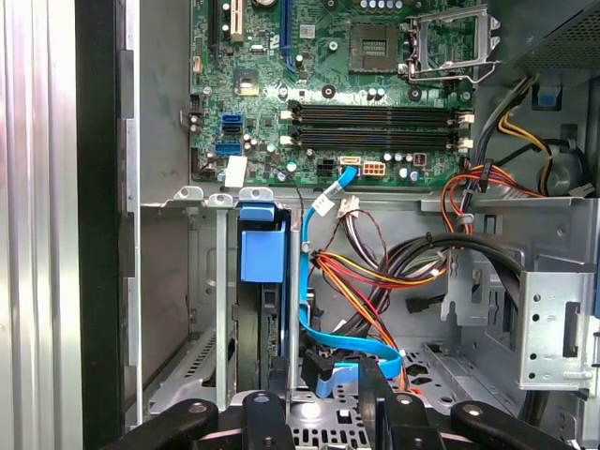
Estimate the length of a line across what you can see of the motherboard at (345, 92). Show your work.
Actual size ≈ 24.4 cm
Opposite edges: (191, 90), (472, 94)
Size in the image = √((472 - 191)² + (94 - 90)²) = 281 px
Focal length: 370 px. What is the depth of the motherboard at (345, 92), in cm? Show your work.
Distance from the camera = focal length × actual size / size in the image = 370 × 24.4 / 281 = 32.1 cm
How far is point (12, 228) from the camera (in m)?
0.350
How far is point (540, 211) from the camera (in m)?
0.224
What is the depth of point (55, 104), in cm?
34.2
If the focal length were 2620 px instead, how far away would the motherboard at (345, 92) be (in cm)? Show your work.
Distance from the camera = focal length × actual size / size in the image = 2620 × 24.4 / 281 = 227.5 cm
